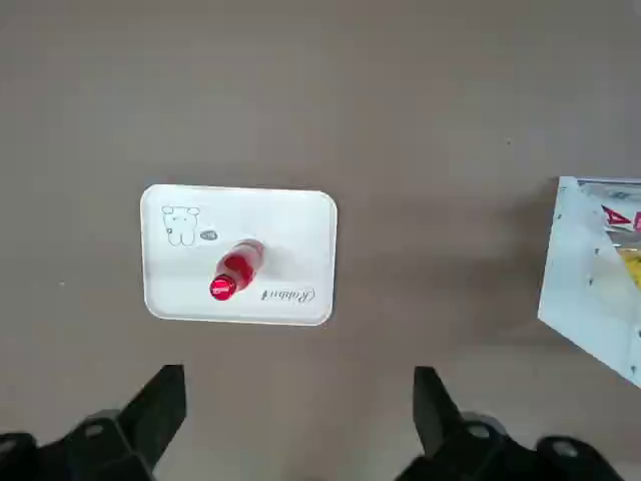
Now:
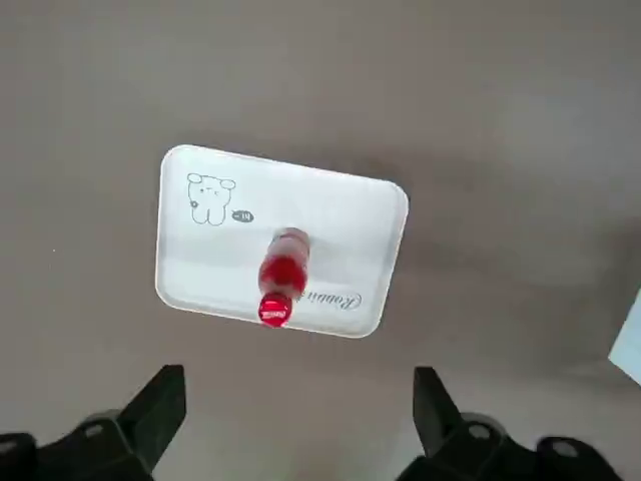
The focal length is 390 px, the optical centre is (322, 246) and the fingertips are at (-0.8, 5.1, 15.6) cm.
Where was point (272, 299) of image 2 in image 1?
[220, 279]
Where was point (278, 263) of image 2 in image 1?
[230, 259]
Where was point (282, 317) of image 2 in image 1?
[227, 291]
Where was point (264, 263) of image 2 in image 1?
[220, 261]
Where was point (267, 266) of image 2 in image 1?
[221, 261]
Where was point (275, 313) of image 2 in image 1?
[222, 289]
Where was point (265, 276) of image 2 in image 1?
[219, 267]
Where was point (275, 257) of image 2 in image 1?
[229, 256]
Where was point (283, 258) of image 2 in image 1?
[235, 256]
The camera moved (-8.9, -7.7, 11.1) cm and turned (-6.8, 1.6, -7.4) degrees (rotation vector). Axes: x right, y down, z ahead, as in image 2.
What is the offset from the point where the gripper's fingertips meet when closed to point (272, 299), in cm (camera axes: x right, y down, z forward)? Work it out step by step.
Match in image 1: (220, 279)
Lens distortion: small
With the camera's turn undone = (220, 279) rotated by (6.8, -1.6, 7.4) degrees = (208, 219)
Disparity in y = 219 - 299 = -80 px
Pixels from centre = 219 - 246 = -27 px
Depth = (focal length × move down - pixels from centre × move ahead) / disparity = (390 × (-7.7) - (-27) × 11.1) / (-80) = (-3003 - (-299.7)) / (-80) = -2703.3 / (-80) = 33.8 cm
Right of the camera = (x - centre x) × depth / focal length = (272 - 322) × 33.8 / 390 = -4.3 cm
Down from the camera = (y - centre y) × depth / focal length = (299 - 246) × 33.8 / 390 = 4.6 cm
From the fingertips = (right, down, depth) - fingertips = (-4.3, 4.6, 33.8) - (-0.8, 5.1, 15.6) = (-3.5, -0.5, 18.2) cm
Would the fingertips close on that exact spot? no
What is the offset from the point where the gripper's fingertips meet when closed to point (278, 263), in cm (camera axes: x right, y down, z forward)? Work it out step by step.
Match in image 1: (230, 259)
Lens distortion: small
With the camera's turn undone = (230, 259) rotated by (6.8, -1.6, 7.4) degrees = (220, 200)
Disparity in y = 200 - 263 = -63 px
Pixels from centre = 200 - 246 = -46 px
Depth = (focal length × move down - pixels from centre × move ahead) / disparity = (390 × (-7.7) - (-46) × 11.1) / (-63) = (-3003 - (-510.6)) / (-63) = -2492.4 / (-63) = 39.6 cm
Right of the camera = (x - centre x) × depth / focal length = (278 - 322) × 39.6 / 390 = -4.5 cm
Down from the camera = (y - centre y) × depth / focal length = (263 - 246) × 39.6 / 390 = 1.7 cm
From the fingertips = (right, down, depth) - fingertips = (-4.5, 1.7, 39.6) - (-0.8, 5.1, 15.6) = (-3.7, -3.4, 24.0) cm
Would the fingertips close on that exact spot? no
